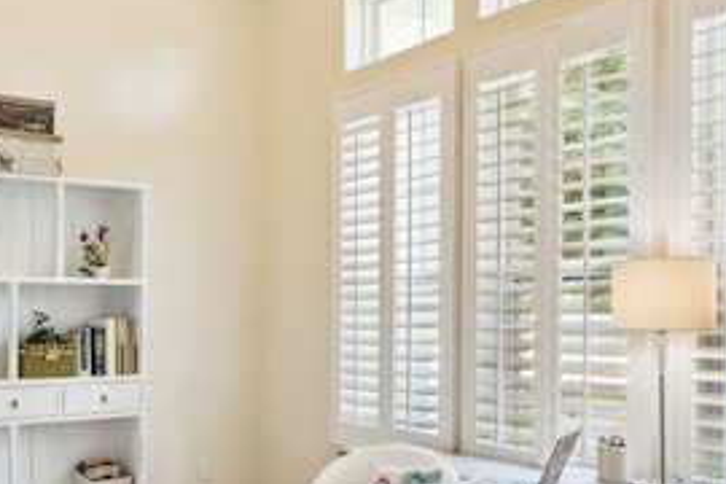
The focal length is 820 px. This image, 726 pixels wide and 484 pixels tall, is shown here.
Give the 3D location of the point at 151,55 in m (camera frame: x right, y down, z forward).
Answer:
(-1.17, -1.02, 4.53)

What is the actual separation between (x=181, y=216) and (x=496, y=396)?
6.68 ft

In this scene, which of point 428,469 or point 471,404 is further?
point 471,404

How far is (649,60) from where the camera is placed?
318 centimetres

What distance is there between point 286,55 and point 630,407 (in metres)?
2.81

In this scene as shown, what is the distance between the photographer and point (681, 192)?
3.04 m

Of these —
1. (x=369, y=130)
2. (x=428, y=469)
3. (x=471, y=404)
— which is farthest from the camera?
(x=369, y=130)

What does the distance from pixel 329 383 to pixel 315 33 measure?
6.25ft

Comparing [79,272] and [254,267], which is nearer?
[79,272]

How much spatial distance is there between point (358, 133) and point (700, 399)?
208cm

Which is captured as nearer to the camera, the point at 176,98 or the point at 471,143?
the point at 471,143

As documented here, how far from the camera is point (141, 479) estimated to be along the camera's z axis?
3.88m

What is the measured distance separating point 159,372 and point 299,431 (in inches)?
33.5

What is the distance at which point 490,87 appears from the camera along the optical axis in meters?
3.70

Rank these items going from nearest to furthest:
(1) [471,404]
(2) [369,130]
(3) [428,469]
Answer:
(3) [428,469] < (1) [471,404] < (2) [369,130]

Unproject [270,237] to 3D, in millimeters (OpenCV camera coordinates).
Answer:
(-558, -20, 4862)

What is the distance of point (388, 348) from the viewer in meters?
4.01

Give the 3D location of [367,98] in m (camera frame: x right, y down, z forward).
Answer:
(-0.01, -0.70, 4.28)

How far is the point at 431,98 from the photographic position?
12.9 ft

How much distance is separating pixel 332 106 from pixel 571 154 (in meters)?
1.53

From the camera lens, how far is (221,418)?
4.65 metres

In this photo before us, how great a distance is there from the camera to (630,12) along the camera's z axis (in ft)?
10.7

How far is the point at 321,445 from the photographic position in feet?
14.5
